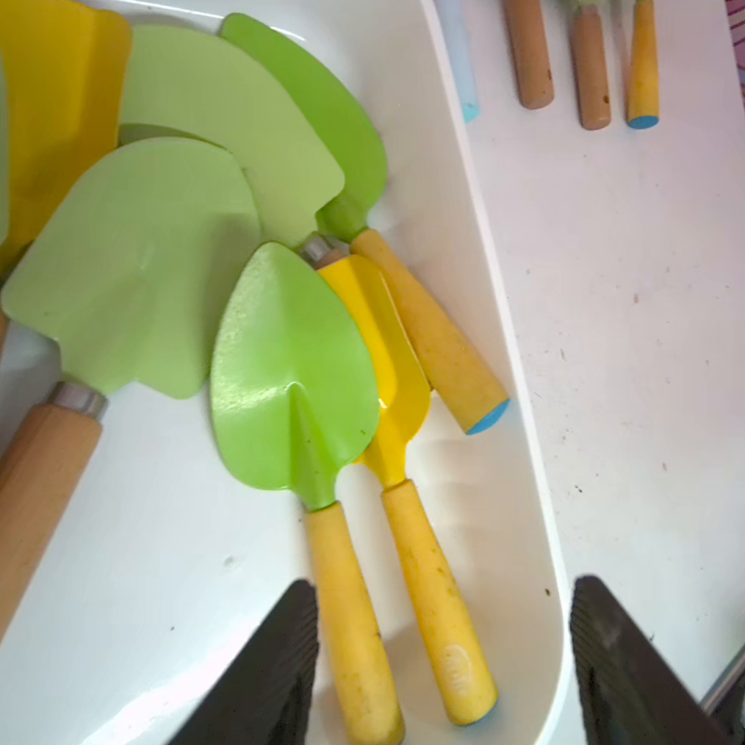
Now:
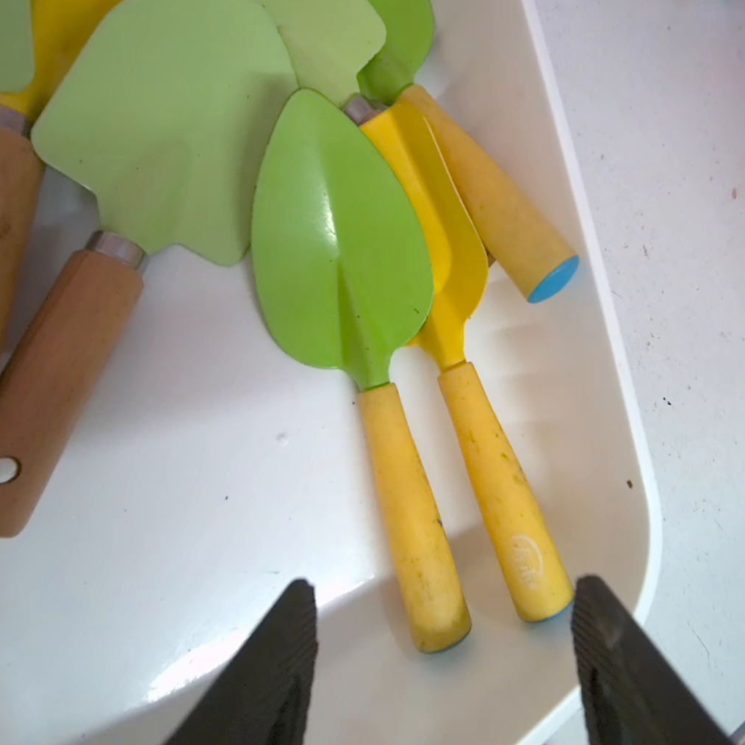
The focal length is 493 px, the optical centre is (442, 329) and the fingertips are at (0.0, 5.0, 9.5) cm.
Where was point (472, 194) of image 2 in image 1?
[419, 337]
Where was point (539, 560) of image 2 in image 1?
[469, 667]
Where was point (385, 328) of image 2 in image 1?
[334, 452]
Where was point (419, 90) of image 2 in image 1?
[373, 234]
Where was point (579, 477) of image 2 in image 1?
[503, 584]
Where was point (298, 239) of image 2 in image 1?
[256, 373]
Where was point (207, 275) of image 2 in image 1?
[163, 407]
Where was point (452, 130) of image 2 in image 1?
[401, 275]
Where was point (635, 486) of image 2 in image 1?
[551, 594]
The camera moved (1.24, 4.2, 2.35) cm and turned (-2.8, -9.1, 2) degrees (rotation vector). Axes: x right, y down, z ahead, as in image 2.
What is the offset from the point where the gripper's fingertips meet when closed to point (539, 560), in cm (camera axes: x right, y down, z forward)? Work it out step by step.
In image 1: (469, 667)
Lens distortion: small, but non-square pixels can throw off triangulation
Depth by eye ≈ 19.1 cm
Right of the camera ≈ 3.8 cm
Down from the camera ≈ 8.4 cm
Offset = (right, down, depth) - fingertips = (3.8, 8.4, 19.1) - (0.0, 5.0, 9.5) = (3.8, 3.4, 9.6) cm
Would closing now pinch that exact spot? no
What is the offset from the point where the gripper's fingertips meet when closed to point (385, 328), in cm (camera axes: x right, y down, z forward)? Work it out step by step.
In image 1: (334, 452)
Lens distortion: small, but non-square pixels can throw off triangulation
Depth by eye ≈ 20.8 cm
Right of the camera = (x - centre x) · depth / focal length = (385 - 442) · 20.8 / 493 = -2.4 cm
Down from the camera = (y - centre y) · depth / focal length = (328 - 329) · 20.8 / 493 = 0.0 cm
Offset = (right, down, depth) - fingertips = (-2.4, 0.0, 20.8) - (0.0, 5.0, 9.5) = (-2.4, -5.0, 11.3) cm
Would closing now pinch that exact spot? no
